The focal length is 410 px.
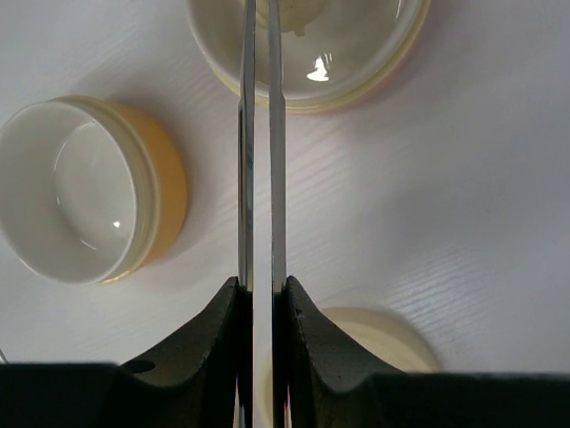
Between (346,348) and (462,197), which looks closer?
(346,348)

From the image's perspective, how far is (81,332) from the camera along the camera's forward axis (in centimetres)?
31.9

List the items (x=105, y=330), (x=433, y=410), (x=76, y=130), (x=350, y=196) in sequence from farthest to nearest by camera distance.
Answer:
1. (x=105, y=330)
2. (x=76, y=130)
3. (x=350, y=196)
4. (x=433, y=410)

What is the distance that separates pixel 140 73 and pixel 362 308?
20.6 centimetres

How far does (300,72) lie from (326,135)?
0.125 ft

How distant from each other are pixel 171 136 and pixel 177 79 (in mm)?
36

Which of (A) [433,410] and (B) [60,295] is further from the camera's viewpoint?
(B) [60,295]

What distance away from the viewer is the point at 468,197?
22.5cm

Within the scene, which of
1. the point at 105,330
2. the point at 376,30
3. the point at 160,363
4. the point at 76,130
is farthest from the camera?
the point at 105,330

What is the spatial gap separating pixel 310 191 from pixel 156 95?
0.118 m

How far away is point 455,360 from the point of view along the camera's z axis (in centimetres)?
24.0

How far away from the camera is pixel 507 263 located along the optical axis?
224 mm

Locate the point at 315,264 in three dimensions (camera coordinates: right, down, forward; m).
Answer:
(0.019, 0.031, 0.255)

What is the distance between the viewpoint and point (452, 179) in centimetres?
22.5

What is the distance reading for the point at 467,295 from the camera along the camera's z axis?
0.232 metres

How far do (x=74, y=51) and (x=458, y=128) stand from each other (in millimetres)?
252

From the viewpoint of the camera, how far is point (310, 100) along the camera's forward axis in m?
0.191

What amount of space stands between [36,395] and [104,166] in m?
0.268

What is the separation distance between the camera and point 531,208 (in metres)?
0.217

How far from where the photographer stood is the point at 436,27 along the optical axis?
0.710 feet

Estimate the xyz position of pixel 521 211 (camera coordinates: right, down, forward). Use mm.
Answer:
(124, -1, 219)

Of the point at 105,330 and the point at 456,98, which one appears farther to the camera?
the point at 105,330

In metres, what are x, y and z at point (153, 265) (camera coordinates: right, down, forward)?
(-0.093, 0.036, 0.289)
